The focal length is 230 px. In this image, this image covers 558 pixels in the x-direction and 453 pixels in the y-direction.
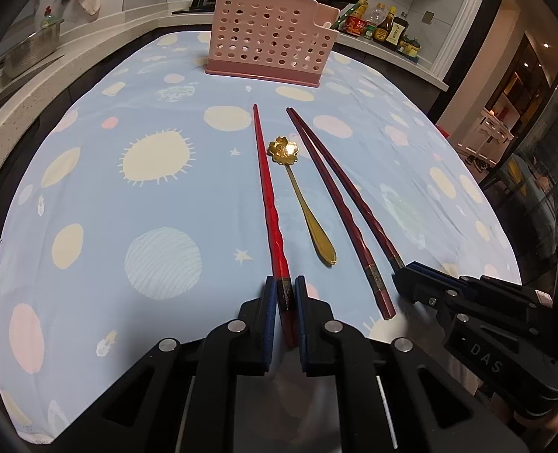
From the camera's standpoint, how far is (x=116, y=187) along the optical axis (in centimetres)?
13.8

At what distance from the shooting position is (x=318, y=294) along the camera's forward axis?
13.0cm

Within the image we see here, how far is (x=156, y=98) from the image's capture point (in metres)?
0.206

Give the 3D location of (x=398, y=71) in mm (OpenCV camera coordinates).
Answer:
(521, -679, 720)

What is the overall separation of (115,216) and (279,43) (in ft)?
0.974

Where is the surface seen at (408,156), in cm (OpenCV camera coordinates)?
(16.9, -9.2, 25.3)

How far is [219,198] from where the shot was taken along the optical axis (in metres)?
0.153

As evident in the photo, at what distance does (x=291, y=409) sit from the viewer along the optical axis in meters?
0.089

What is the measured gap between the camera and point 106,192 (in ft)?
0.438

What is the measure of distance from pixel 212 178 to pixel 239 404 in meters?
0.148

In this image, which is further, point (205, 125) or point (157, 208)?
point (205, 125)

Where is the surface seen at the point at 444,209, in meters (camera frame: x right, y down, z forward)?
(0.192, -0.020, 0.212)

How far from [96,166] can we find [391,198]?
27.0 cm

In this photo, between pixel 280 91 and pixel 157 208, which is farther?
pixel 280 91

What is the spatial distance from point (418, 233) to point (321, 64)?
11.22 inches

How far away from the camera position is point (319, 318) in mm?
85

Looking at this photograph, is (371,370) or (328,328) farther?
(328,328)

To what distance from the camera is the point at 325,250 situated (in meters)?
0.145

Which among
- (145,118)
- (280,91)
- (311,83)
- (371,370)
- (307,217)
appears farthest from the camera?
(311,83)

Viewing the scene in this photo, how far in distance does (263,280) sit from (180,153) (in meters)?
0.123

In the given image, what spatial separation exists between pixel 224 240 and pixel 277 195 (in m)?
0.053

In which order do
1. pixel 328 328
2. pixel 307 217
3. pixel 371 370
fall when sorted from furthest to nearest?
pixel 307 217, pixel 328 328, pixel 371 370

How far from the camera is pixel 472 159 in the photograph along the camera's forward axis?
2273 mm
